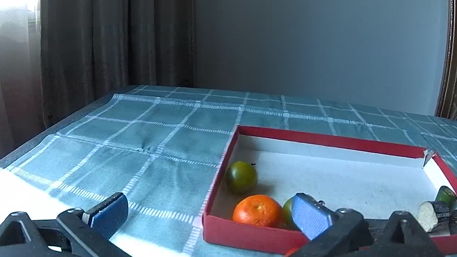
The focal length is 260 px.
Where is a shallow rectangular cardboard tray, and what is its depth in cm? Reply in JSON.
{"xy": [328, 138], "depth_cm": 34.0}
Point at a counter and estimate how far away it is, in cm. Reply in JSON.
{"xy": [154, 141], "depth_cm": 38.0}
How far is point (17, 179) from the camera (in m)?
0.268
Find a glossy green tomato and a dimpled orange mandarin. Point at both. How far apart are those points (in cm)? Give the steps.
Glossy green tomato: at (241, 176), depth ~ 26.1 cm
Dimpled orange mandarin: at (257, 211), depth ~ 20.4 cm
Difference across the image ~ 2.0 cm
Depth difference = 26.1 - 20.4 = 5.7 cm
Straight-line distance = sqrt(difference across the image**2 + depth difference**2) = sqrt(2.0**2 + 5.7**2) = 6.0 cm
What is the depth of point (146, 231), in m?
0.220
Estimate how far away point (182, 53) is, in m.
1.275
